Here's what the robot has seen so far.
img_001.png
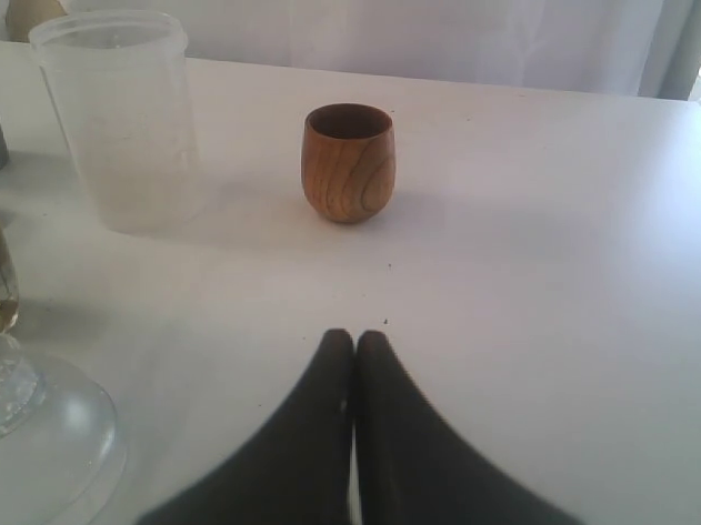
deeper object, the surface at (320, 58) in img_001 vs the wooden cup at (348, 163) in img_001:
surface at (320, 58) in img_001
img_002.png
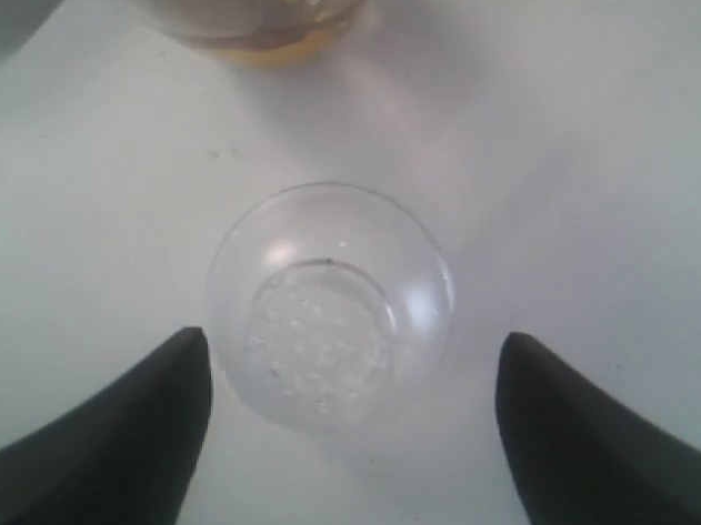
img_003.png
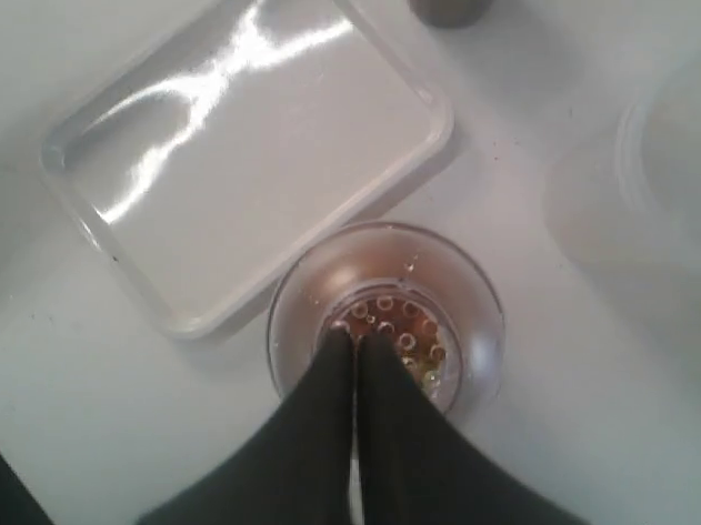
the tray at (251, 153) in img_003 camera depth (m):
0.36
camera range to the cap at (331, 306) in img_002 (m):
0.21
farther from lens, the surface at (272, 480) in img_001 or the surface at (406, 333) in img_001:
surface at (406, 333) in img_001
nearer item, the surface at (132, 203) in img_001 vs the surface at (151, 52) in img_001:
surface at (151, 52) in img_001
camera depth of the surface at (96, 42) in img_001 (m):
0.40
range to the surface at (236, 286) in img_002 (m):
0.21
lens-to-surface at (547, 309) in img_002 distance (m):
0.21
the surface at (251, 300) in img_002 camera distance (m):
0.21
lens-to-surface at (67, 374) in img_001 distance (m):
0.31
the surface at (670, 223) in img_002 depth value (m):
0.21
